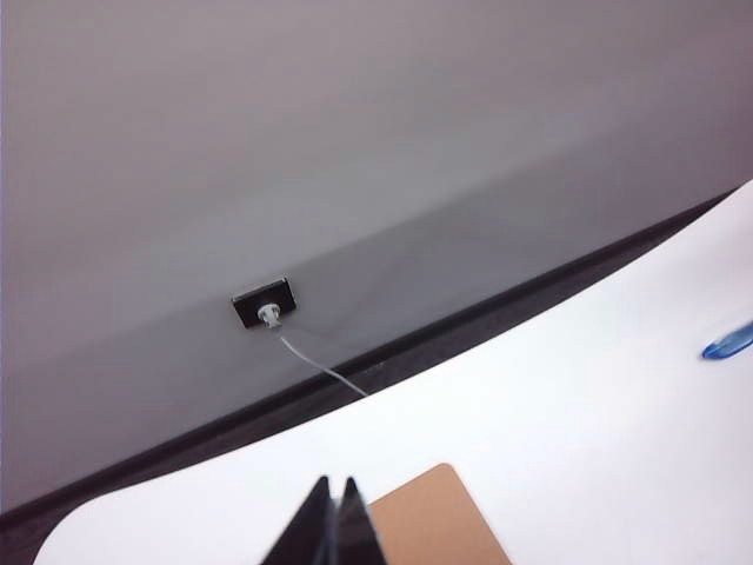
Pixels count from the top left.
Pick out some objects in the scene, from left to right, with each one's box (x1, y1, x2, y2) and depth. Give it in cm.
1. black wall outlet: [231, 278, 296, 328], 82.1 cm
2. white power plug: [256, 303, 281, 328], 84.5 cm
3. brown cardboard piece: [369, 464, 512, 565], 35.2 cm

